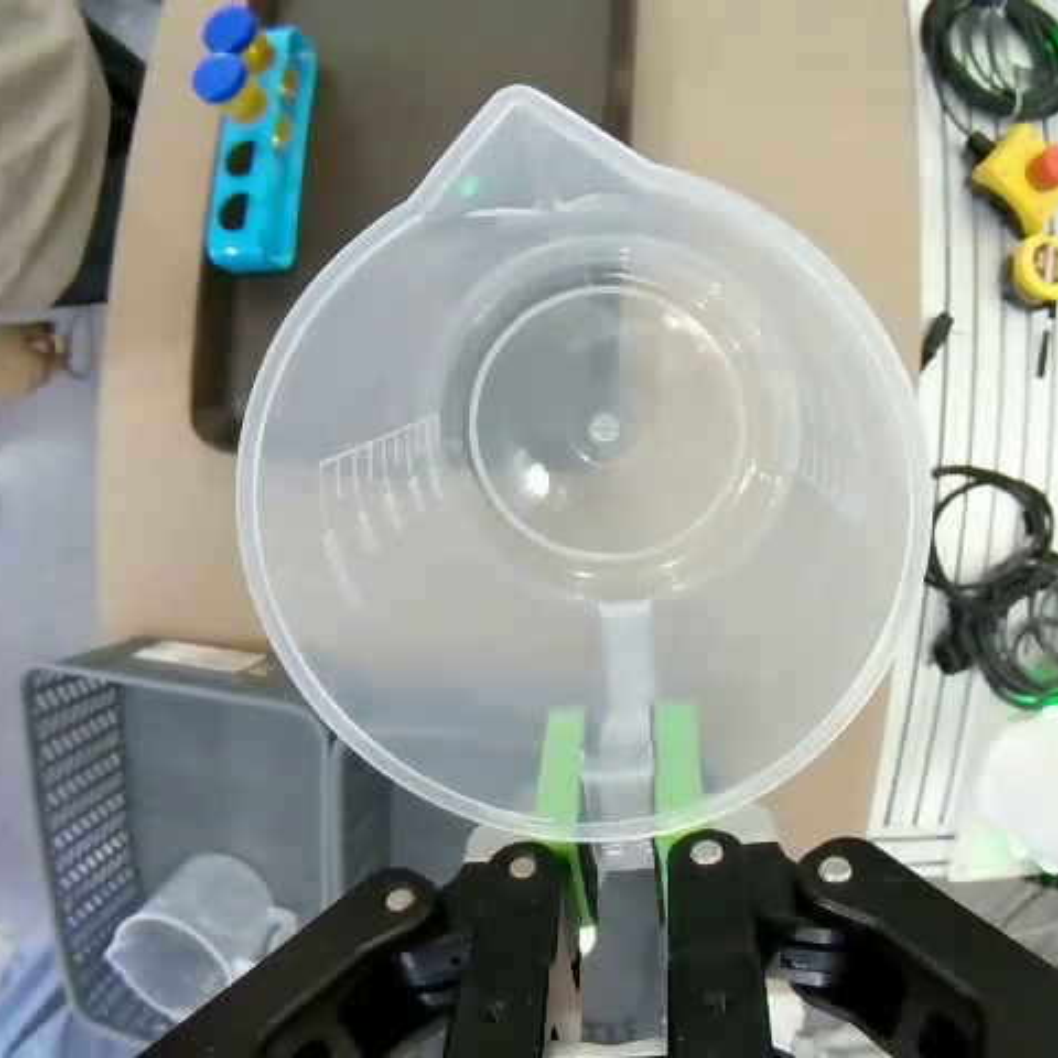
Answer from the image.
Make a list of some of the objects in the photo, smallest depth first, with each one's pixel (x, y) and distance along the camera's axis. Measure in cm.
- blue test tube rack: [261, 164]; 45.3 cm
- dark brown tray: [397, 82]; 49.8 cm
- gray plastic crate: [142, 768]; 56.1 cm

